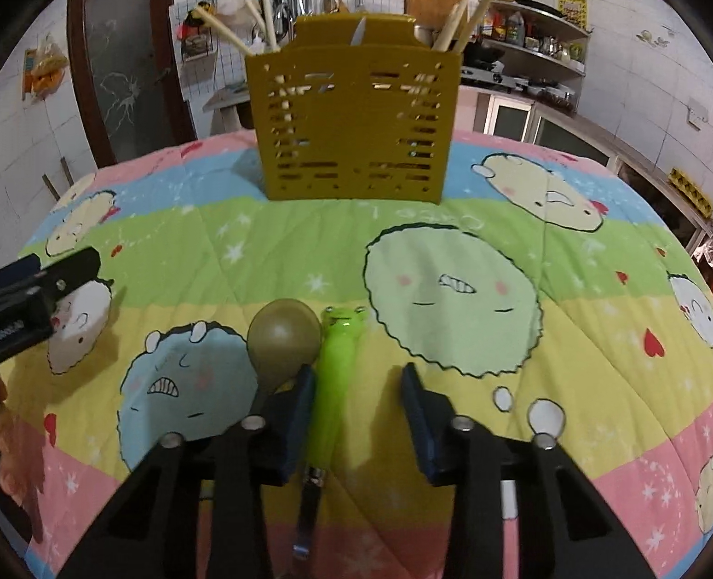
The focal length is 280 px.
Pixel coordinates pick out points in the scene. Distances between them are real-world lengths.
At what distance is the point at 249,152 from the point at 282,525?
0.35m

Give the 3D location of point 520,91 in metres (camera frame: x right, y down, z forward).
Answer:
(0.972, -1.184, 1.158)

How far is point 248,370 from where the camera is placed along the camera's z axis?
0.13 m

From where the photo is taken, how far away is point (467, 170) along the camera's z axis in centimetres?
26.2

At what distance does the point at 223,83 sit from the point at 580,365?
5.358 ft

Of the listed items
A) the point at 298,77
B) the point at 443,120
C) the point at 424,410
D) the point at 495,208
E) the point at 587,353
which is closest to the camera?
the point at 424,410

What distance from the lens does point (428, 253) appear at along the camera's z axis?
0.18 m

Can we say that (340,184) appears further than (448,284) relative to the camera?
Yes

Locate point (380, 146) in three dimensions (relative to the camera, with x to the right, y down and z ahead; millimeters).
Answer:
(18, -108, 196)

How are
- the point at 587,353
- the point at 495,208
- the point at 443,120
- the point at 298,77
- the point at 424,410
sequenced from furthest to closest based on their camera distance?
1. the point at 495,208
2. the point at 443,120
3. the point at 298,77
4. the point at 587,353
5. the point at 424,410

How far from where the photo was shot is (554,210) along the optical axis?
21.6 centimetres

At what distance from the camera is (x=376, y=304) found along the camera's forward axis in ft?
0.50

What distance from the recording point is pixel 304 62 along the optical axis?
0.14m

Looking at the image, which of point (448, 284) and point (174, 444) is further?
point (448, 284)

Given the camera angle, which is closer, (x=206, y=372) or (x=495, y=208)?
(x=206, y=372)

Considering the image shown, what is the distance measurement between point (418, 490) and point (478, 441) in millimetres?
47

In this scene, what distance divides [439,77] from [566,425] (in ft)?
0.74

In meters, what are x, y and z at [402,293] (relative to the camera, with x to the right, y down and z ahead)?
(0.026, 0.002, 0.156)

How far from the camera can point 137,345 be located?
0.441 feet

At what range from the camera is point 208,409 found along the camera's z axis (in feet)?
0.37

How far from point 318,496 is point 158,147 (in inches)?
68.97

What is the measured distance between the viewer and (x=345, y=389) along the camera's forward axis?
117mm

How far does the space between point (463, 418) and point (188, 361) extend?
134mm
